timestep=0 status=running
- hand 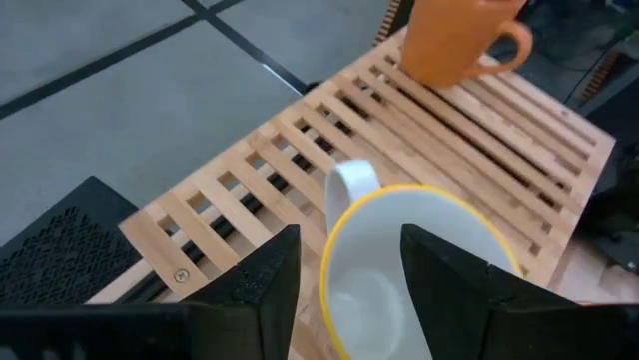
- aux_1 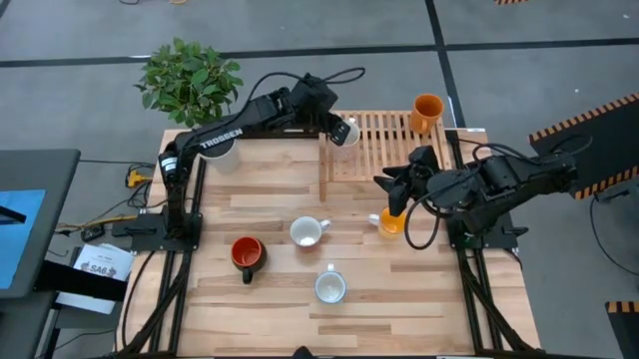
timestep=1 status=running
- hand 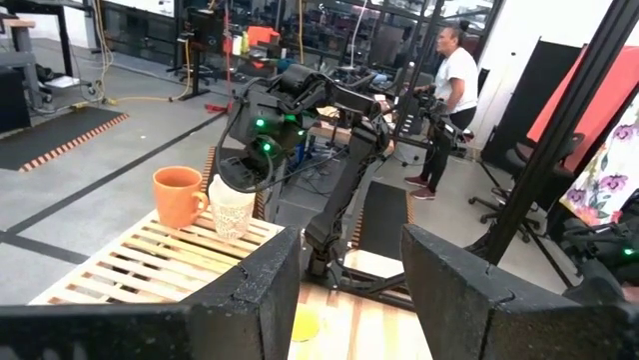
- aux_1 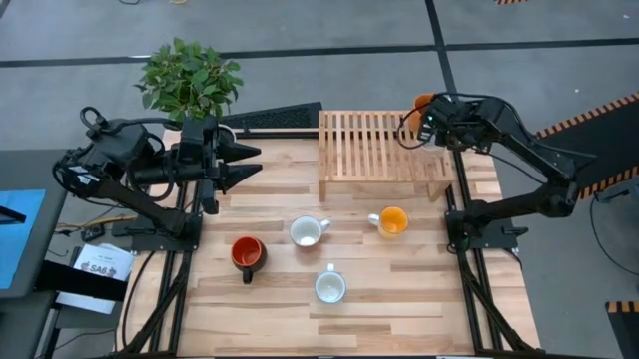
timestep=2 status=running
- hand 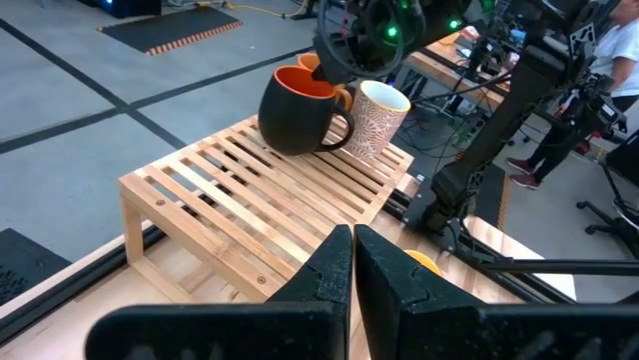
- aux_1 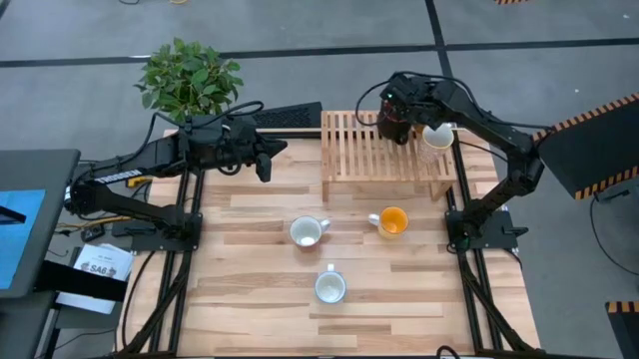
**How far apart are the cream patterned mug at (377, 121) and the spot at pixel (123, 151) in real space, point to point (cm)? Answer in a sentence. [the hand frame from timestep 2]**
It's about 173.7 cm.

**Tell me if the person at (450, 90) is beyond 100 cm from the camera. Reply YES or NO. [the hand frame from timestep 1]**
YES

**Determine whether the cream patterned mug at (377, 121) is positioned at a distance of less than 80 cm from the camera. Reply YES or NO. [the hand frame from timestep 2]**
YES

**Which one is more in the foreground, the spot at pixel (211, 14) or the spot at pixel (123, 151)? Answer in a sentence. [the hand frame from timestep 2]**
The spot at pixel (123, 151) sits closer.

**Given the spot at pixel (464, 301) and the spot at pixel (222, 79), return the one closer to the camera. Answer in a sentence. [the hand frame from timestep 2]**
It looks like the spot at pixel (464, 301) is nearer.

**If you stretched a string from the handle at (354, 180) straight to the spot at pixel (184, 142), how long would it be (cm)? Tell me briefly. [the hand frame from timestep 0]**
About 138.2 cm.

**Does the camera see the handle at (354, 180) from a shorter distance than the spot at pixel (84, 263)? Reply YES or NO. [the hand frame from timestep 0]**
YES

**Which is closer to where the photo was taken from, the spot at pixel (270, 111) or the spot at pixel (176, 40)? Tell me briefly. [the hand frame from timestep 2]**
The spot at pixel (270, 111), by the look of it.

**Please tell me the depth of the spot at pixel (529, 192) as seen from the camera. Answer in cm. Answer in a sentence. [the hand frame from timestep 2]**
That's 319.6 cm.

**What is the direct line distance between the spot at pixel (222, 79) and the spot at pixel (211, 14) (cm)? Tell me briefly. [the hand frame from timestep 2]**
About 164.4 cm.

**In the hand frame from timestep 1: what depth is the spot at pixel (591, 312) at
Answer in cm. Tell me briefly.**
4.0 cm from the camera.

